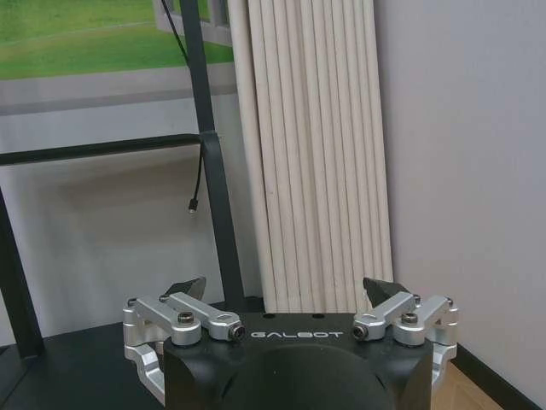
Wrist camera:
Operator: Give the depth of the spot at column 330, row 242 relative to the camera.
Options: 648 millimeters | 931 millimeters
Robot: 931 millimeters
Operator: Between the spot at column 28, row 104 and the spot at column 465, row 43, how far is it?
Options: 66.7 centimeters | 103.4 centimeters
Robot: 103.4 centimeters
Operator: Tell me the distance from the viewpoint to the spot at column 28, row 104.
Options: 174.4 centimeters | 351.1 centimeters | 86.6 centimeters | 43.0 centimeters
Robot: 86.6 centimeters
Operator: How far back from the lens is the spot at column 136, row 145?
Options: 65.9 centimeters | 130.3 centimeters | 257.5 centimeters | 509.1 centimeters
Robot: 65.9 centimeters
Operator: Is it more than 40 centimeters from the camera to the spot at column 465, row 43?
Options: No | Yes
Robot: Yes
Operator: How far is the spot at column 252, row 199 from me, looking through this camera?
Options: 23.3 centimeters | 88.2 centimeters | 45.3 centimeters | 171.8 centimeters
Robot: 88.2 centimeters
